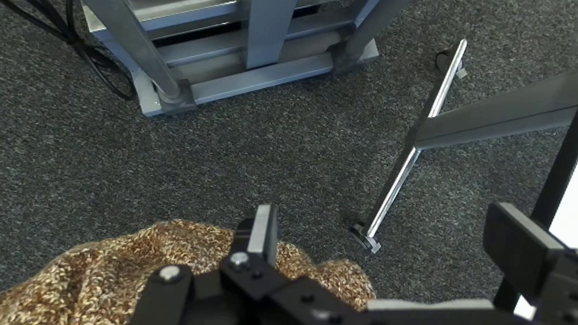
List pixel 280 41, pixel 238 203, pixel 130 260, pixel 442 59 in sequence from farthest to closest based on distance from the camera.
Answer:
1. pixel 442 59
2. pixel 238 203
3. pixel 280 41
4. pixel 130 260

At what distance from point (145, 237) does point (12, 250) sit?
29.67 inches

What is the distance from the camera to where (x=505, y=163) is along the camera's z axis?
3.659 feet

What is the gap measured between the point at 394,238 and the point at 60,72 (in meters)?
0.965

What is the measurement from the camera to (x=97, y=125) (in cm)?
97.4

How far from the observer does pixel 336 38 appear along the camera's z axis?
101.0 cm

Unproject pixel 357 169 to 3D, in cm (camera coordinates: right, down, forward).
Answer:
(19.1, 1.9, 105.5)

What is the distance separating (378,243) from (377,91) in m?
0.425

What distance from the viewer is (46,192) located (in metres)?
0.952

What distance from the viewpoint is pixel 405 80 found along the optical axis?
108.4 centimetres

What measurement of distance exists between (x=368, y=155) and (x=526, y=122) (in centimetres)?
52.6

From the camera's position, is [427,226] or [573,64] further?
[573,64]

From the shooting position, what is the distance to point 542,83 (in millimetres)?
552

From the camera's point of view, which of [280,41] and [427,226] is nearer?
[280,41]

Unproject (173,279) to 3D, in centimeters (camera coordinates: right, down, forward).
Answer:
(-3.1, 3.2, 10.5)

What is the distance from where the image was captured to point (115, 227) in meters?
0.967

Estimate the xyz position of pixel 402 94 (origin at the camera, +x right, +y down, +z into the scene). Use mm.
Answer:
(323, -194, 1081)

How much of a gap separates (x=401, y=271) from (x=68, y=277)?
3.066 feet

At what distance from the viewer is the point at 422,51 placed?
1.095 metres

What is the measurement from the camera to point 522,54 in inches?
44.78

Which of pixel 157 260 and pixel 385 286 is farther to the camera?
pixel 385 286

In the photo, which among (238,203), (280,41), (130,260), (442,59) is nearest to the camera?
(130,260)

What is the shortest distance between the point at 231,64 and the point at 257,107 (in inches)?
5.09
